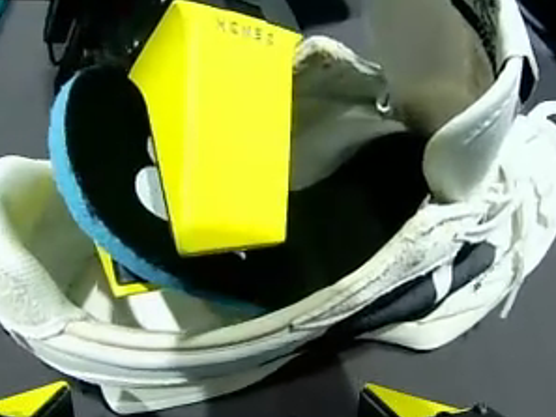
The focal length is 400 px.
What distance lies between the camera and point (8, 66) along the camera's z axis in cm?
27.4

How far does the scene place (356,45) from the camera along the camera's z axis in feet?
1.002

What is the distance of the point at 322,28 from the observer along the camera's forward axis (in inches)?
12.31

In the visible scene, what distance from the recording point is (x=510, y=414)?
0.558ft

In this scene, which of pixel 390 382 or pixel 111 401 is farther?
pixel 390 382

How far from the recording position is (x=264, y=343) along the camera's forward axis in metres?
0.100

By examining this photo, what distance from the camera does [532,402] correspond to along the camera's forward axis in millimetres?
173

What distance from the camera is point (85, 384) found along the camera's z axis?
0.161m

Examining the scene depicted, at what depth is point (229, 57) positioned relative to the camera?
0.066m

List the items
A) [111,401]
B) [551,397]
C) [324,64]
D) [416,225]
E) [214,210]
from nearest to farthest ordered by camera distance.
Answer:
[214,210] → [416,225] → [324,64] → [111,401] → [551,397]

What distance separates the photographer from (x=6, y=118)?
243mm

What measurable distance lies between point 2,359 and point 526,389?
0.957ft

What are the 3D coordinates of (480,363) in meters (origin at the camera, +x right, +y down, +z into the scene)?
(0.113, 0.080, 0.184)

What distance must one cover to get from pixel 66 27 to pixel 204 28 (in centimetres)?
8.0

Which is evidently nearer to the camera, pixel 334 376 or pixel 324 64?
pixel 324 64

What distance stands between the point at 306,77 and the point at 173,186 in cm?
7.0

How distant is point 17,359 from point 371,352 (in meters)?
0.183

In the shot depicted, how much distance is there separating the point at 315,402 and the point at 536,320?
147 millimetres

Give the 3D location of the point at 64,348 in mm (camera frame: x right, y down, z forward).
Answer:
(-56, 36, 89)

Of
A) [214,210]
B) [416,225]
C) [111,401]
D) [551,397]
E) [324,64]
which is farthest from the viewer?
[551,397]

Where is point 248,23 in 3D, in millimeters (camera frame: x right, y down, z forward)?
(-5, -35, 68)

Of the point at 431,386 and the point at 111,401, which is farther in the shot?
the point at 431,386

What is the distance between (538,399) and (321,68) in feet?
0.697
